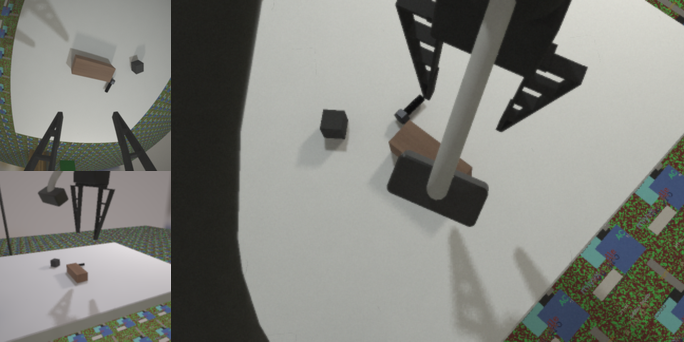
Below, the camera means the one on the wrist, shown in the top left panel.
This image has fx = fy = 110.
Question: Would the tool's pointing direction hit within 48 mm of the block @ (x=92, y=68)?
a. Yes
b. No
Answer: a. Yes

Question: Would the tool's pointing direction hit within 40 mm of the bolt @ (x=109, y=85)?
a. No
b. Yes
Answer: a. No

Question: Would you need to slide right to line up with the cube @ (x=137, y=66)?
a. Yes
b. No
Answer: a. Yes

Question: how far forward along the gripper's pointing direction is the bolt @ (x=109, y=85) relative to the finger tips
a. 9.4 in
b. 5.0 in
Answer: b. 5.0 in

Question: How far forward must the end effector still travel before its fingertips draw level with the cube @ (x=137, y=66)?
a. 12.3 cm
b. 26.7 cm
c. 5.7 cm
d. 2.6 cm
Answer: a. 12.3 cm

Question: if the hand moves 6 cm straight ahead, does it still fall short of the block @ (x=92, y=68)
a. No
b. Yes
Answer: b. Yes

